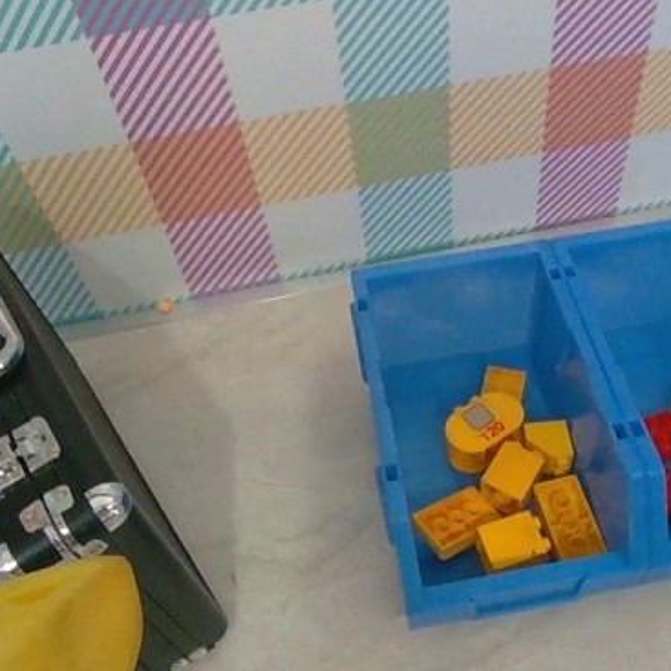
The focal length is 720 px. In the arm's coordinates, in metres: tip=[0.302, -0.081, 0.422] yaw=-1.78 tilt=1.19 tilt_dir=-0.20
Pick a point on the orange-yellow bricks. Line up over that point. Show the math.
Orange-yellow bricks: at (509, 483)
Spot straight below the gripper: below the picture
Error right in the picture: about 0.058 m
Error up in the picture: about 0.218 m
Picture right, in the arm's axes = (cos(yaw), sin(yaw)) = (cos(-1.78), sin(-1.78)) = (-0.208, -0.978)
Picture up, in the arm's axes = (-sin(yaw), cos(yaw)) = (0.978, -0.208)
Move = error right * picture right + error up * picture up = 0.058 * (-0.208, -0.978) + 0.218 * (0.978, -0.208) = (0.201, -0.102) m
Target = tip + move = (0.302, -0.081) + (0.201, -0.102) = (0.503, -0.183) m
Distance to move = sqrt(0.201^2 + (-0.102)^2) = 0.225 m
Lined up before the move (within 0.02 m)? 0.225 >= 0.02, so no
